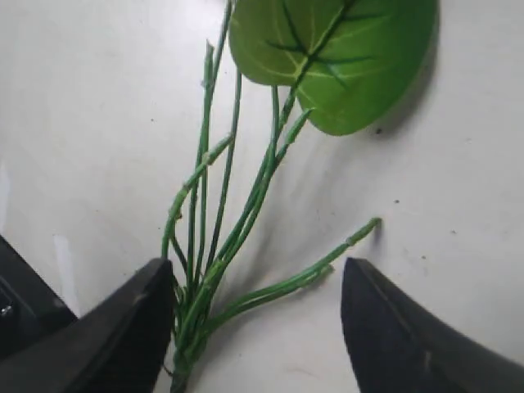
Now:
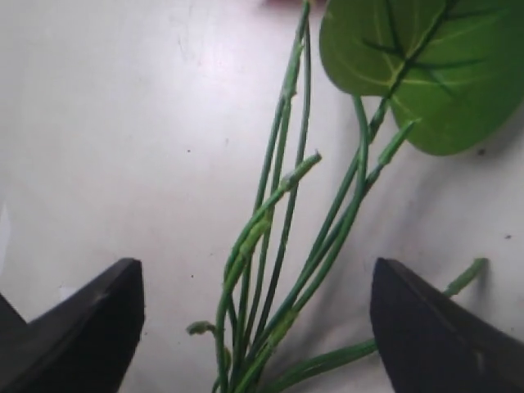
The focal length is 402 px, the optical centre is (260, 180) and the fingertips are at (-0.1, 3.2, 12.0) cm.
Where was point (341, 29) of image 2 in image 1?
[246, 33]
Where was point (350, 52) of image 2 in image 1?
[257, 52]
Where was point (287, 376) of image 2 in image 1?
[230, 307]
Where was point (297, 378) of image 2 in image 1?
[238, 309]
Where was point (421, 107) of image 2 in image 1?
[320, 96]
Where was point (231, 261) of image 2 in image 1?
[170, 224]
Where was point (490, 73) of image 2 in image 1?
[376, 68]
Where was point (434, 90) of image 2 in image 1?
[330, 82]
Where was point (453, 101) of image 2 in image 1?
[345, 91]
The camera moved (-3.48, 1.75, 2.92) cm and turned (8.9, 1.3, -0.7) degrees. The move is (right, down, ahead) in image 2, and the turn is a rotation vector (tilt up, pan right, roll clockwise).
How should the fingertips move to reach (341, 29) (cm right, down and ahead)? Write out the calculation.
In image 1: (246, 33)
Lens distortion: small
With the camera's turn undone = (246, 33) rotated by (-8.9, -1.3, 0.7) degrees = (239, 100)
Parallax in x = 239 - 341 = -102 px
Pixels from centre = 239 - 260 = -21 px
Depth = (focal length * move right - pixels from centre * move ahead) / parallax = (402 * (-3.48) - (-21) * 2.92) / (-102) = (-1398.96 - (-61.32)) / (-102) = -1337.64 / (-102) = 13.1 cm
Right of the camera = (x - centre x) * depth / focal length = (341 - 260) * 13.1 / 402 = 2.6 cm
Down from the camera = (y - centre y) * depth / focal length = (29 - 180) * 13.1 / 402 = -4.9 cm
Offset = (right, down, depth) - fingertips = (2.6, -4.9, 13.1) - (-0.1, 3.2, 12.0) = (2.7, -8.1, 1.1) cm
Between the fingers? no
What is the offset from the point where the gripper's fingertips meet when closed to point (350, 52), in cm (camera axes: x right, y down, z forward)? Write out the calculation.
In image 1: (257, 52)
Lens distortion: small
With the camera's turn undone = (257, 52) rotated by (-8.9, -1.3, 0.7) degrees = (249, 118)
Parallax in x = 249 - 350 = -101 px
Pixels from centre = 249 - 260 = -11 px
Depth = (focal length * move right - pixels from centre * move ahead) / parallax = (402 * (-3.48) - (-11) * 2.92) / (-101) = (-1398.96 - (-32.12)) / (-101) = -1366.84 / (-101) = 13.5 cm
Right of the camera = (x - centre x) * depth / focal length = (350 - 260) * 13.5 / 402 = 3.0 cm
Down from the camera = (y - centre y) * depth / focal length = (52 - 180) * 13.5 / 402 = -4.3 cm
Offset = (right, down, depth) - fingertips = (3.0, -4.3, 13.5) - (-0.1, 3.2, 12.0) = (3.1, -7.5, 1.5) cm
Between the fingers? no
